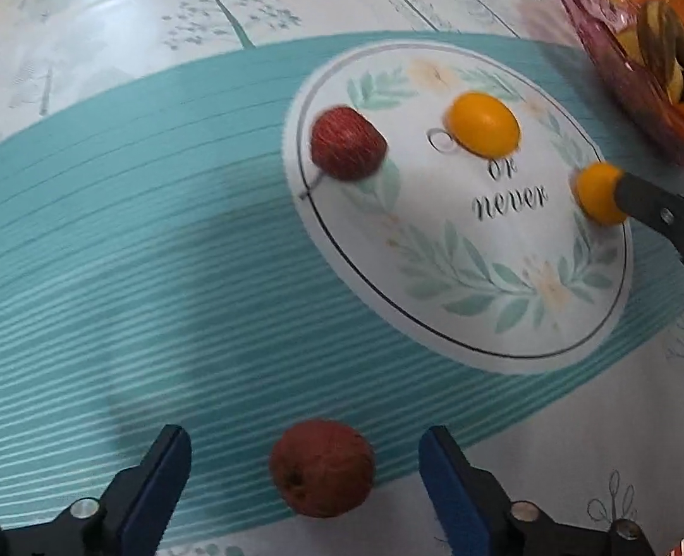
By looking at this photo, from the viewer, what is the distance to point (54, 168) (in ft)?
0.503

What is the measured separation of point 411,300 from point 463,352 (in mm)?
29

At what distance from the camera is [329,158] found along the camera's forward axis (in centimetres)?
14.8

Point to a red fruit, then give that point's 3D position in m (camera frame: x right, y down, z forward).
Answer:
[322, 467], at (-0.005, 0.052, 0.099)

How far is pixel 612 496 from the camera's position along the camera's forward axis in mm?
134

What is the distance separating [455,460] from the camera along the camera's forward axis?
0.282ft

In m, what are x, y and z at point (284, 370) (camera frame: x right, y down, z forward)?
(-0.020, 0.033, 0.136)

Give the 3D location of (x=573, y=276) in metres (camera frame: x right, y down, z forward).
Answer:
(0.116, -0.005, 0.170)

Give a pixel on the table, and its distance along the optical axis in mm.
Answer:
(113, 48), 189 mm

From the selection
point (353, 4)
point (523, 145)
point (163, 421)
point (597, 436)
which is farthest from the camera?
point (353, 4)

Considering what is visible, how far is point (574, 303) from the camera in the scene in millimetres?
165

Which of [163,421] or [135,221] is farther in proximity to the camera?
[135,221]

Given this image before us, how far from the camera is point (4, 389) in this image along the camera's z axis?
0.374 ft

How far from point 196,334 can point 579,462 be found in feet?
0.572

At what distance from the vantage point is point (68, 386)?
0.121 metres

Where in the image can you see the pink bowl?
(681, 144)

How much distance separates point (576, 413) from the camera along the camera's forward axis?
146 mm

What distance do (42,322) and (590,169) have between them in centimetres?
27.4

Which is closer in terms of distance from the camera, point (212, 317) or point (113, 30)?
point (212, 317)

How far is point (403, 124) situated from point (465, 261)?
76mm
